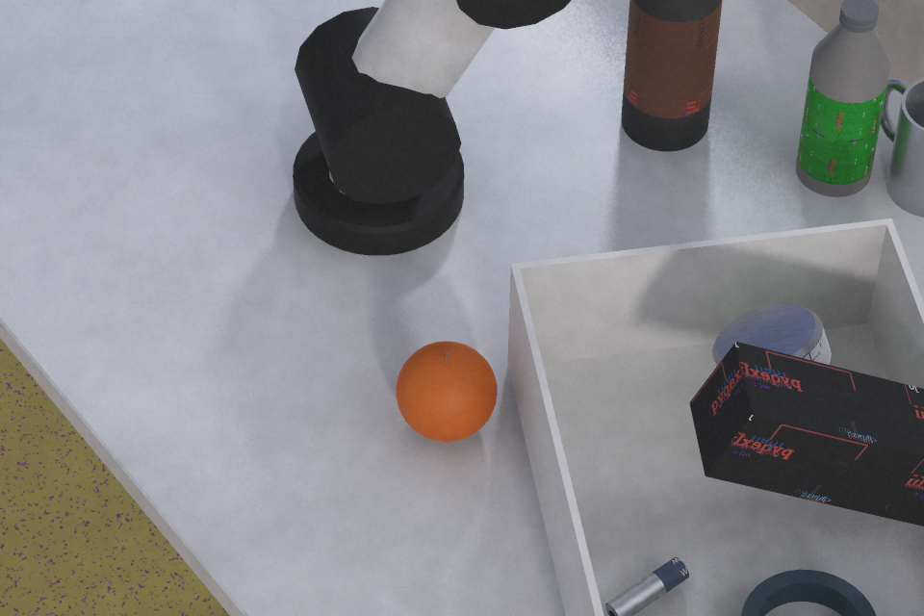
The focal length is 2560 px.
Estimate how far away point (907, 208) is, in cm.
214.7
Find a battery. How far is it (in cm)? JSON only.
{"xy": [648, 589], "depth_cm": 186.8}
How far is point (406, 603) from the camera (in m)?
1.886
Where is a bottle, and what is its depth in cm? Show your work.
Pixel: (844, 104)
Edges: (807, 91), (883, 103)
Size in pixels = √((883 − 807)² + (103 − 91)²) = 77 px
Physical size ≈ 6.3 cm
Depth = focal length × physical size ÷ size in pixels = 2560 × 6.3 ÷ 77 = 209.5 cm
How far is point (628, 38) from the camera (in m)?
2.141
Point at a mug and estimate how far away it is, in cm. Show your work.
Pixel: (906, 146)
Edges: (902, 80), (902, 208)
Size in pixels = 208 − 80 = 128 px
Physical size ≈ 10.7 cm
Depth = focal length × physical size ÷ size in pixels = 2560 × 10.7 ÷ 128 = 214.0 cm
